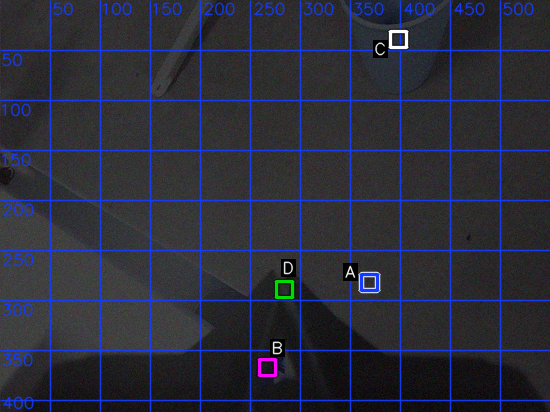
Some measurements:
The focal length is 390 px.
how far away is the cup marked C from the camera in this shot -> Roughly 285 mm.
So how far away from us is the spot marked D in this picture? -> Roughly 113 mm.
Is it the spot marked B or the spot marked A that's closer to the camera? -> The spot marked B.
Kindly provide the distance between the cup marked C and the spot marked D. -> Roughly 241 mm.
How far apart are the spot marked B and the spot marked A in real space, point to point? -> Roughly 241 mm.
